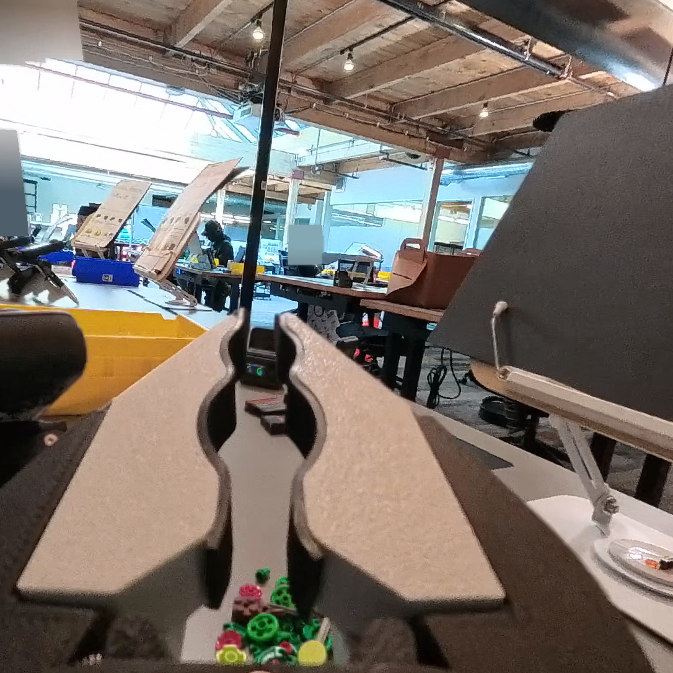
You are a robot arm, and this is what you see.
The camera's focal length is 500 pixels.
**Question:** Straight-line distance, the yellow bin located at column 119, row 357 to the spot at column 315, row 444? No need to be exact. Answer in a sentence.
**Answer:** The 3D distance between the yellow bin located at column 119, row 357 and the spot at column 315, row 444 comes to 54 cm.

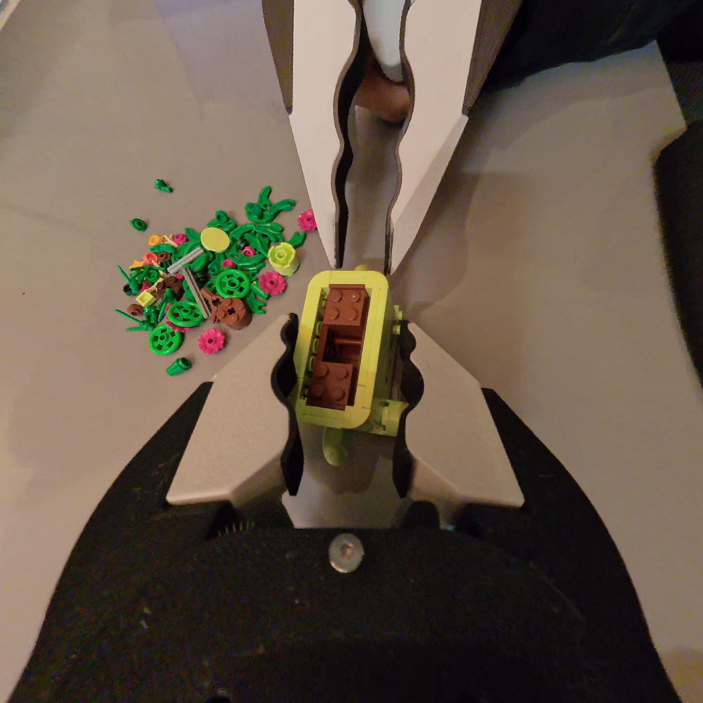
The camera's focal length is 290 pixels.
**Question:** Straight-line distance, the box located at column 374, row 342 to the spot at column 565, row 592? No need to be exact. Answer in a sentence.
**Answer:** The 3D distance between the box located at column 374, row 342 and the spot at column 565, row 592 comes to 8 cm.

